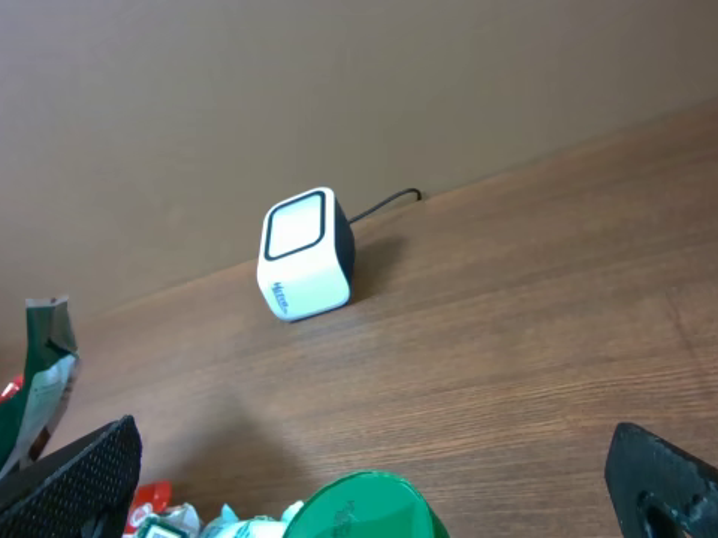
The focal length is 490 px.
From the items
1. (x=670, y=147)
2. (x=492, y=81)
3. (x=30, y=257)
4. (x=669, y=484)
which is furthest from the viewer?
(x=30, y=257)

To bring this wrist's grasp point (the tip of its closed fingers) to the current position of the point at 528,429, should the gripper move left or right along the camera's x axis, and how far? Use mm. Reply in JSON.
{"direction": "right", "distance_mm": 96}

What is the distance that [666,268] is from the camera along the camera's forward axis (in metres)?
0.33

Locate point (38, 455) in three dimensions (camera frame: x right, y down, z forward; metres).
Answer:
(-0.201, 0.117, 0.308)

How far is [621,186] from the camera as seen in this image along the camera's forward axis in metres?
0.44

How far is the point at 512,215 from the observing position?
1.588 feet

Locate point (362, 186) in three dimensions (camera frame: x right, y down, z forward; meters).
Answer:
(0.006, -0.106, 0.619)

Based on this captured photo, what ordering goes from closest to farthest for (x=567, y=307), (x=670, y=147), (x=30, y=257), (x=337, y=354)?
1. (x=567, y=307)
2. (x=337, y=354)
3. (x=670, y=147)
4. (x=30, y=257)

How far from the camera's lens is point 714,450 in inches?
8.82

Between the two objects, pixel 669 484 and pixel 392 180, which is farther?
pixel 392 180

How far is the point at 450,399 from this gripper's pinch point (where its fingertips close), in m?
0.24

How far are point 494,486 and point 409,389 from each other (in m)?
0.10

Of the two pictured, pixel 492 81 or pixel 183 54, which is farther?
pixel 183 54

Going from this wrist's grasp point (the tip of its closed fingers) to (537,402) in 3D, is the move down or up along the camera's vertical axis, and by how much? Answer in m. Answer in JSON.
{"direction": "down", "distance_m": 0.047}

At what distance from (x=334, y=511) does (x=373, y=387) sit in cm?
17.7

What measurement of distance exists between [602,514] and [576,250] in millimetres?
225

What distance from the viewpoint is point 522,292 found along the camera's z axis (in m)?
0.38

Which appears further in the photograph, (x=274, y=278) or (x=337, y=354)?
(x=274, y=278)

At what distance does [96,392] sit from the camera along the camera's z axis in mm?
574

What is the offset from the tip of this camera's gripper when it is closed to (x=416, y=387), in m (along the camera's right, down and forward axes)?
(0.039, 0.051, 0.253)

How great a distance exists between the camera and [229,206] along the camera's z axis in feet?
2.19

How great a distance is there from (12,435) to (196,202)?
42.6 centimetres

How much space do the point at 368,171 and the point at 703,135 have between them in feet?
1.16

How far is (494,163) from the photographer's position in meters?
0.57

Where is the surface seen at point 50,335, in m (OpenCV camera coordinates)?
(-0.195, 0.042, 0.311)

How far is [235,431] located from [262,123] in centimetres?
36.7

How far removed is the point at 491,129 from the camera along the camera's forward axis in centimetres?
55.3
